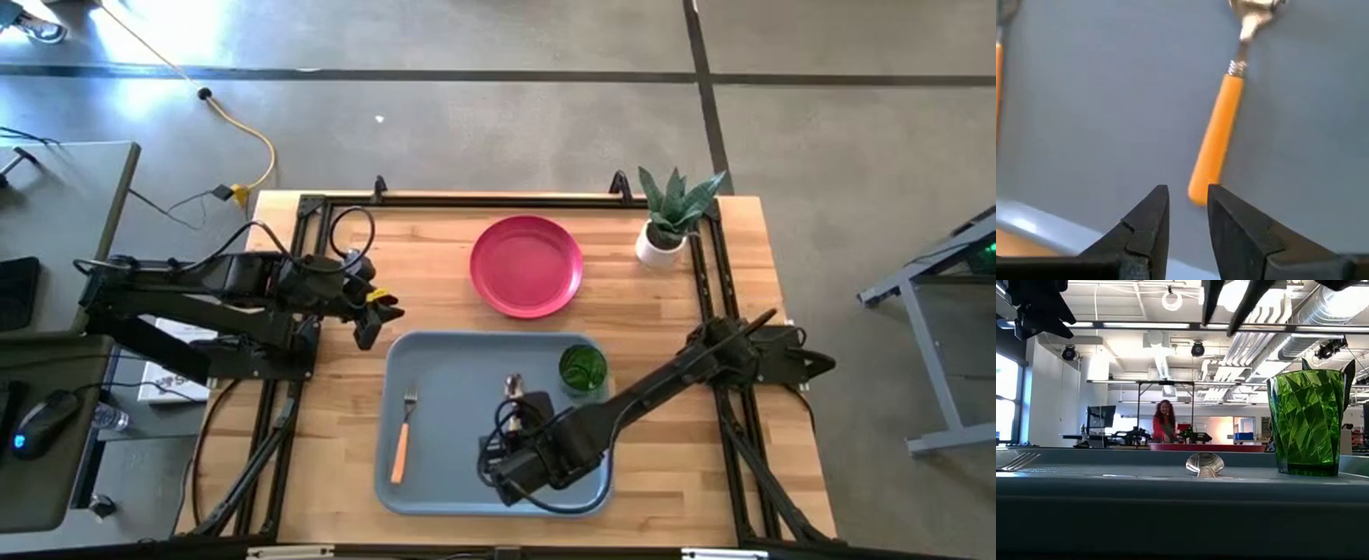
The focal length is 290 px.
What's the depth of the spoon at 1229,120 in this frame?
(A) 31.3 cm (B) 20.8 cm (C) 9.2 cm (D) 13.8 cm

B

What's the depth of point 1276,161 in this frame?
(A) 42.9 cm (B) 21.0 cm

B

What's the depth of point 1239,172 in this frame?
(A) 11.9 cm (B) 21.7 cm

B

What's the depth of point 1325,72 in this frame?
(A) 19.7 cm (B) 11.1 cm

A

What's the depth of point 1261,177 in this frame?
(A) 10.6 cm (B) 21.4 cm (C) 5.3 cm (D) 2.6 cm

B

What's the depth of point 1075,229 in this frame?
(A) 44.3 cm (B) 25.7 cm

B

Estimate depth: point 1156,110.
(A) 12.7 cm (B) 22.8 cm

B

what is distance of point 1108,26 to the camera
(A) 45.2 cm (B) 23.1 cm

B

